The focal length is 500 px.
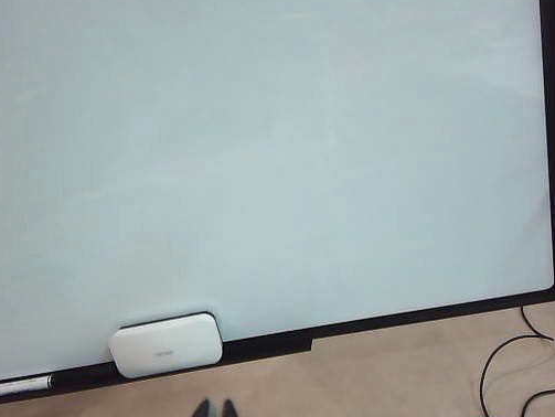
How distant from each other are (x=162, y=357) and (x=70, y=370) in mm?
142

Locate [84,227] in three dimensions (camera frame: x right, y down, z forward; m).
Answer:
(-0.219, 0.022, 0.564)

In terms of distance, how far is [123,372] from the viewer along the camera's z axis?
59.5cm

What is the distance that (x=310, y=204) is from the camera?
544 mm

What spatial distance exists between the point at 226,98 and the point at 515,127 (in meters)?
0.29

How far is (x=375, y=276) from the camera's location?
1.873 feet

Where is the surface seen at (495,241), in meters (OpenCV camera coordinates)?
(0.236, 0.035, 0.550)

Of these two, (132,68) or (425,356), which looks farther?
(425,356)

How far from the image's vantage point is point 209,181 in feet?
1.77

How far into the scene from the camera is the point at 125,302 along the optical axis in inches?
23.44

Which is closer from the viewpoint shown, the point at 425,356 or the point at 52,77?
the point at 52,77

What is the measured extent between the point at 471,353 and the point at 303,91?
1.29 metres

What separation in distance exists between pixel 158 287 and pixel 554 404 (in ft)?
3.80

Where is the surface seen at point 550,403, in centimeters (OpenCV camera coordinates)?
(68.8, 49.2, 128.7)

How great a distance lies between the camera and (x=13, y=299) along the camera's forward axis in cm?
60.0

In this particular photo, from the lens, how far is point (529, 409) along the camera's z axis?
1.28 m

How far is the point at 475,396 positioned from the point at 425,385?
13.6cm

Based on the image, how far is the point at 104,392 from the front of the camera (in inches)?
70.70

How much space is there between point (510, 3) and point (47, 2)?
0.43m

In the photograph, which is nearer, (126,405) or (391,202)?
(391,202)

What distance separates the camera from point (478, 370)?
1.46m
